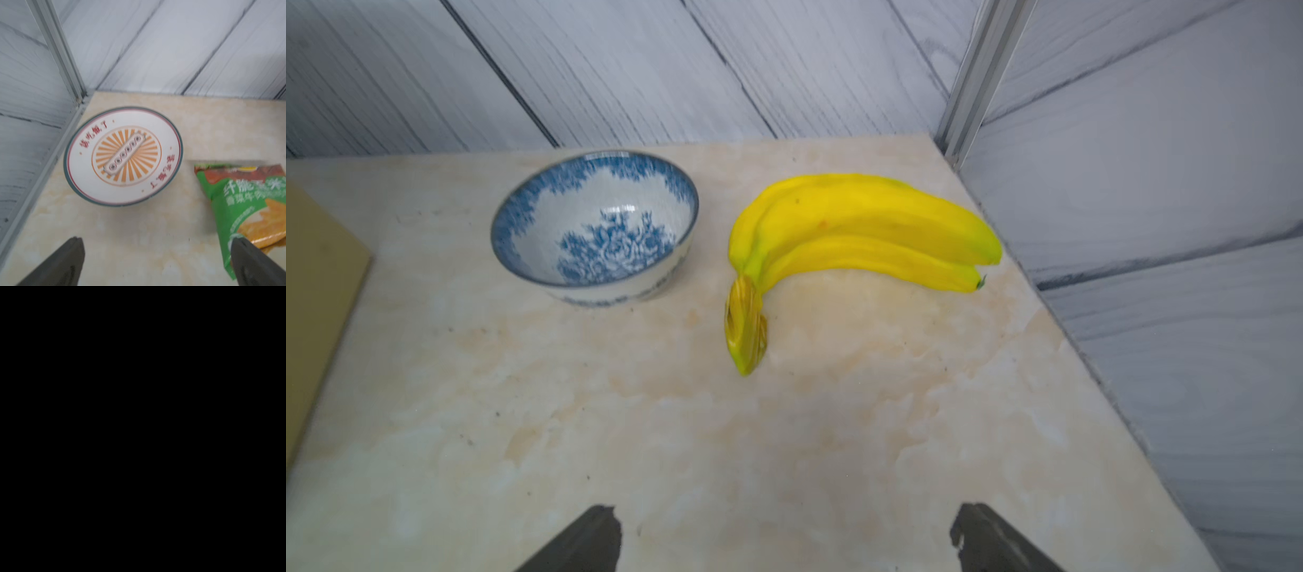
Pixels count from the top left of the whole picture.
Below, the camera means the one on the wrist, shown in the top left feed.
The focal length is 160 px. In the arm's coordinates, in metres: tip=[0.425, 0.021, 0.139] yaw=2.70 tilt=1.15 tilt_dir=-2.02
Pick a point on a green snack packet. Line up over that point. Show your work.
Green snack packet: at (264, 210)
Spot straight below the gripper: (152, 266)
Gap right in the image ~ 0.123 m
Gap up in the image ~ 0.042 m
Image right, in the arm's axes = (cos(yaw), sin(yaw)) = (cos(2.70), sin(2.70)) = (-0.904, 0.427)
Image up, in the arm's axes = (-sin(yaw), cos(yaw)) = (-0.427, -0.904)
Move = gap right * image right + gap up * image up = 0.123 * (-0.904, 0.427) + 0.042 * (-0.427, -0.904) = (-0.129, 0.015) m
New position = tip + move = (0.425, 0.021) + (-0.129, 0.015) = (0.296, 0.036) m
Distance to move = sqrt((-0.129)**2 + 0.015**2) = 0.130 m
Lined up before moving (within 0.02 m)? 0.130 >= 0.02, so no
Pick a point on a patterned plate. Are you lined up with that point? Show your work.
Patterned plate: at (123, 156)
Spot straight below the gripper: (152, 266)
Gap right in the image ~ -0.049 m
Gap up in the image ~ 0.148 m
Image right, in the arm's axes = (cos(yaw), sin(yaw)) = (cos(2.70), sin(2.70)) = (-0.904, 0.427)
Image up, in the arm's axes = (-sin(yaw), cos(yaw)) = (-0.427, -0.904)
Move = gap right * image right + gap up * image up = -0.049 * (-0.904, 0.427) + 0.148 * (-0.427, -0.904) = (-0.019, -0.155) m
New position = tip + move = (0.425, 0.021) + (-0.019, -0.155) = (0.406, -0.134) m
Distance to move = sqrt((-0.019)**2 + (-0.155)**2) = 0.156 m
Lined up (within 0.02 m)? 0.156 >= 0.02, so no
